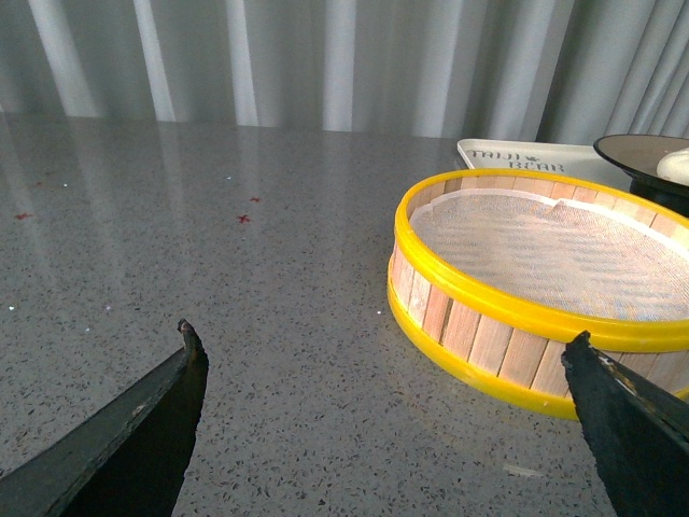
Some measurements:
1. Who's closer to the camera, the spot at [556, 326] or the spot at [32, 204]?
The spot at [556, 326]
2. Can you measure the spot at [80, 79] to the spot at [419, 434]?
Approximately 77.1 cm
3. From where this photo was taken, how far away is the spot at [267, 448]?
Approximately 21.5 cm
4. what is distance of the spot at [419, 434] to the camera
Approximately 22.6 cm
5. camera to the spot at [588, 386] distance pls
Approximately 9.1 cm
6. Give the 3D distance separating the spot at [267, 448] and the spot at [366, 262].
Approximately 19.3 cm
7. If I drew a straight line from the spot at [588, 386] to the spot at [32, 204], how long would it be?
Approximately 52.5 cm
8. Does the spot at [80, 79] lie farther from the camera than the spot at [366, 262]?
Yes
